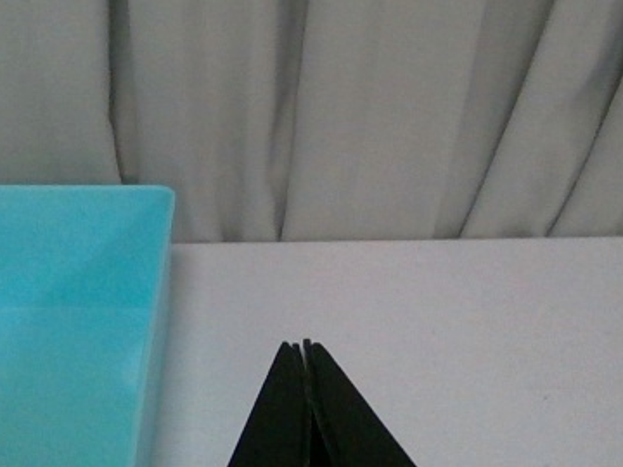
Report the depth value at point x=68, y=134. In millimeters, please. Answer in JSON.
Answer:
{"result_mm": 482}
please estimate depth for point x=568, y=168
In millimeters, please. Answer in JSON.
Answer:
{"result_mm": 575}
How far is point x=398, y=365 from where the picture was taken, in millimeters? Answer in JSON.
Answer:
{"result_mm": 482}
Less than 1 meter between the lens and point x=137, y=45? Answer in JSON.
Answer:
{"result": true}
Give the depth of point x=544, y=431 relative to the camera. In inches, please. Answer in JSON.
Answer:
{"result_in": 17.9}
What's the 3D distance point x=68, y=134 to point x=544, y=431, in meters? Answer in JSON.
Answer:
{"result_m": 0.375}
